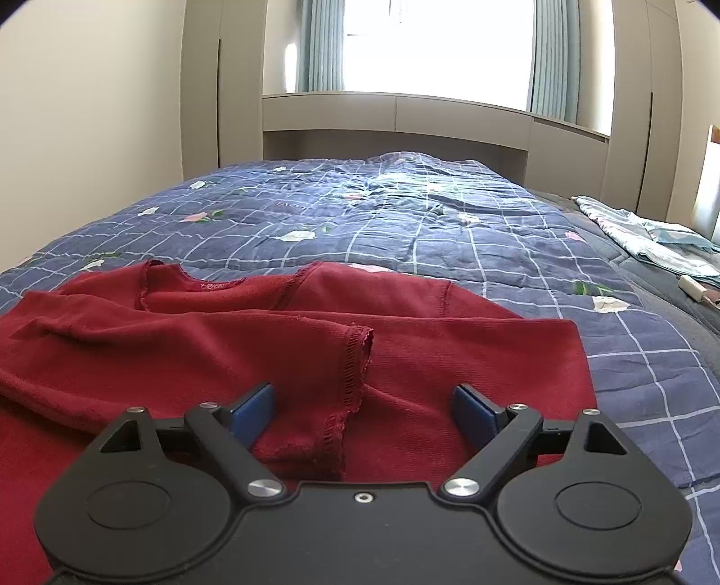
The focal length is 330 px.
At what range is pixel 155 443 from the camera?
0.210 feet

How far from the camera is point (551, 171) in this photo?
4.561 feet

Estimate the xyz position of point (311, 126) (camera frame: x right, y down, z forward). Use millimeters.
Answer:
(-271, -918, 1487)

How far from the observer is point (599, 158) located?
4.230 feet

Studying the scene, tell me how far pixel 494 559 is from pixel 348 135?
185.5 cm

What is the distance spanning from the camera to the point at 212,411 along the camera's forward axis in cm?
9.0

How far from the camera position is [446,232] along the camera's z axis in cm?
40.2

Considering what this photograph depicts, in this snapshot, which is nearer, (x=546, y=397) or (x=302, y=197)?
(x=546, y=397)

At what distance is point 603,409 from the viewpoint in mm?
154

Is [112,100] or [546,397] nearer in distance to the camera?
[546,397]

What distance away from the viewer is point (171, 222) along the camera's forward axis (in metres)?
0.46

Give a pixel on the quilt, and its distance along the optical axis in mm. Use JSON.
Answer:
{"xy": [450, 234], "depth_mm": 399}

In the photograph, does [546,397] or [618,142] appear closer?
[546,397]

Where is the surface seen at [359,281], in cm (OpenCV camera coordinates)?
(-0.4, -1.9, 23.2)

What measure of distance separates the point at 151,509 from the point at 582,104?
2373 millimetres

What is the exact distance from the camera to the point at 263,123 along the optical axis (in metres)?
1.50

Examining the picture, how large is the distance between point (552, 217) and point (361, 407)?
52.7 centimetres

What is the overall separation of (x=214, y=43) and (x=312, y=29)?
60.9 cm
